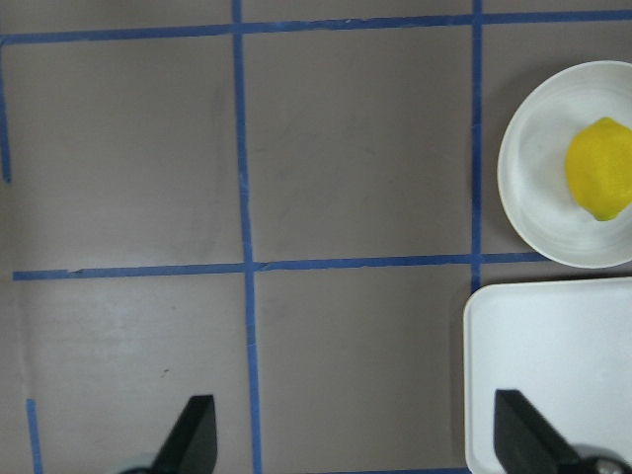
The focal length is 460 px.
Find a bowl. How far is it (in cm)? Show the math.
Position in the image: (587, 93)
Edges: (564, 69), (564, 264)
Size in the image = 264 - 69 = 195 px
Real size: about 18.7 cm
Depth = focal length * real size / size in the image = 460 * 18.7 / 195 = 44.1 cm
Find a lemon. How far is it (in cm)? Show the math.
Position in the image: (599, 150)
Edges: (598, 119), (598, 219)
Size in the image = 219 - 119 = 100 px
Real size: about 9.3 cm
Depth = focal length * real size / size in the image = 460 * 9.3 / 100 = 42.8 cm
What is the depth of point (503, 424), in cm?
13.9
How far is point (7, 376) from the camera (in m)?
0.503
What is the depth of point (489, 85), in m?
0.458
